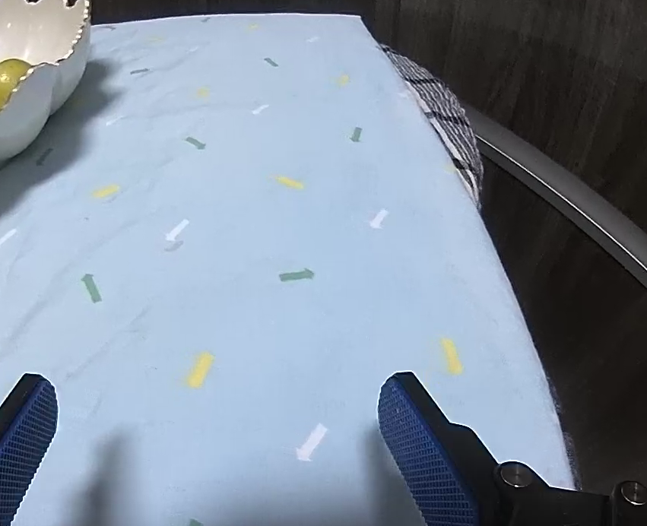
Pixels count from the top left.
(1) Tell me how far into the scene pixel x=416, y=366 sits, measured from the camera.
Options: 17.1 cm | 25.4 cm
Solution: 17.1 cm
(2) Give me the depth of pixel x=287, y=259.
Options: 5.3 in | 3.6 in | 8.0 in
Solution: 8.0 in
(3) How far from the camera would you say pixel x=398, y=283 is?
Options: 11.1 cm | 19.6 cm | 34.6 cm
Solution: 19.6 cm
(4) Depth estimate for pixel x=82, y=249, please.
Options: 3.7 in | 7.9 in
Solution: 7.9 in
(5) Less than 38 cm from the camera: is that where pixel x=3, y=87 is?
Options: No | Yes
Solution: Yes
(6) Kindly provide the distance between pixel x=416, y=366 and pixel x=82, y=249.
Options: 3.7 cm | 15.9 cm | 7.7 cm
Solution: 15.9 cm
